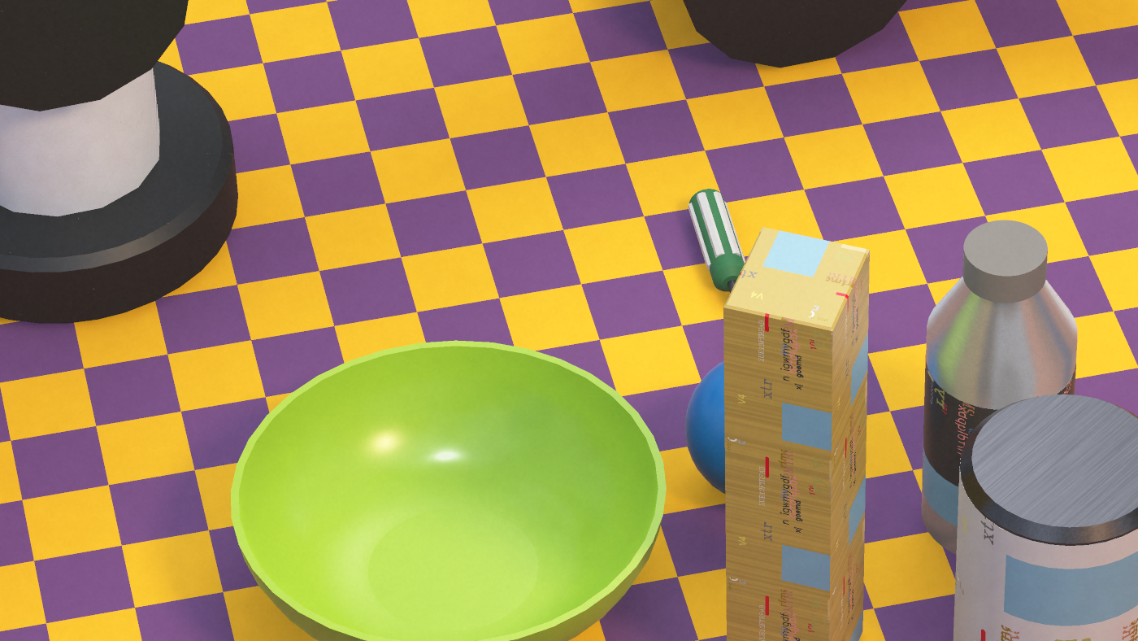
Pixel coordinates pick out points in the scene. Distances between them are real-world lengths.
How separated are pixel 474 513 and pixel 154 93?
23.1cm

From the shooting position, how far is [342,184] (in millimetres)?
1986

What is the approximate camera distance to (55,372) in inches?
75.17

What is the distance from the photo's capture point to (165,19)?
72.83 inches

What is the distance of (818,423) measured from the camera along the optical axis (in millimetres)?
1669

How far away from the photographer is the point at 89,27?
6.047ft

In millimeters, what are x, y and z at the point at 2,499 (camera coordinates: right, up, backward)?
(-216, -68, -1859)

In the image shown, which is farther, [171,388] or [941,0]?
[941,0]

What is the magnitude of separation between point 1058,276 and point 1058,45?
142 millimetres

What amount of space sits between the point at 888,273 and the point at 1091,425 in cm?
23.7

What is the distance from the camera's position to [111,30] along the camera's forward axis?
1.847 m

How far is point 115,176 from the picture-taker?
1.923 metres

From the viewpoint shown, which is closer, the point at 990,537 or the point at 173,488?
the point at 990,537

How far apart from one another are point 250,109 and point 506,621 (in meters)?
0.318

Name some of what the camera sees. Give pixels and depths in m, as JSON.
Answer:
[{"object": "screwdriver", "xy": [717, 237], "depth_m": 1.934}]

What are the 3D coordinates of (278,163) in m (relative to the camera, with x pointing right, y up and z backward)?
(-0.119, 0.064, -1.997)

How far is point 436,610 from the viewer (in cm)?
180.4

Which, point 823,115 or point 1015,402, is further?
point 823,115
